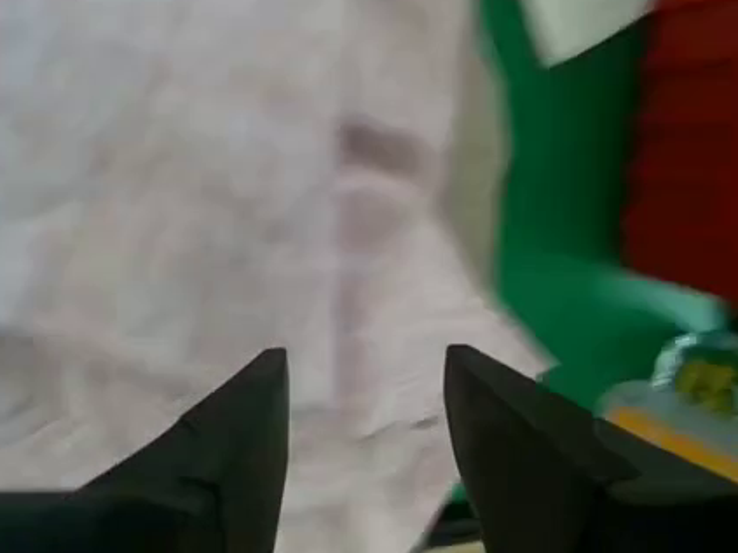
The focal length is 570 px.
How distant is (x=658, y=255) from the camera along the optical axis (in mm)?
371

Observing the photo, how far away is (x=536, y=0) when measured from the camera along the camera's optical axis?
0.33 metres

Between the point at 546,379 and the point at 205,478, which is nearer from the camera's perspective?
the point at 205,478

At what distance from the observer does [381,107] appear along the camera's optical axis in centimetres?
18.3

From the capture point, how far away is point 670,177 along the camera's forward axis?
35.8 cm

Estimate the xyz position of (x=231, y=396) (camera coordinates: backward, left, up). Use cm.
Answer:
(-8.1, 2.0, -1.7)

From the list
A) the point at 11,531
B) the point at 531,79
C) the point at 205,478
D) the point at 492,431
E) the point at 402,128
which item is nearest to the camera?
the point at 11,531

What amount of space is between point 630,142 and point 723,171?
0.236ft

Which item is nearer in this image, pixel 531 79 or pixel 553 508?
pixel 553 508

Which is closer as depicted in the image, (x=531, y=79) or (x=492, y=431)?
(x=492, y=431)

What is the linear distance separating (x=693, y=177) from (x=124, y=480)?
0.36m

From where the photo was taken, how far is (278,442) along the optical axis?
0.284ft

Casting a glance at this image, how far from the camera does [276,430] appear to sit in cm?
8.4

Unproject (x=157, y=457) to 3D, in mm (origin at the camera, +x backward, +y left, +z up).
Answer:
(-63, 24, -21)

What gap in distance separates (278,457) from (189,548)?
0.131ft

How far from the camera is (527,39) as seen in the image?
0.34 m

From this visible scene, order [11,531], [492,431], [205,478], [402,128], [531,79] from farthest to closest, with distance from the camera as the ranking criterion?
[531,79]
[402,128]
[492,431]
[205,478]
[11,531]

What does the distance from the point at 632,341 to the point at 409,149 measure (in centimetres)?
31.0

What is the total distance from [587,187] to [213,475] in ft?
1.19

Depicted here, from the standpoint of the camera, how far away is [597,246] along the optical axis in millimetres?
393

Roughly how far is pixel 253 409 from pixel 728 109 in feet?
1.10

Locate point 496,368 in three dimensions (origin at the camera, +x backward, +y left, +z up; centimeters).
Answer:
(-9.5, -2.1, -1.5)

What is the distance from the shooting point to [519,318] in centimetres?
37.6
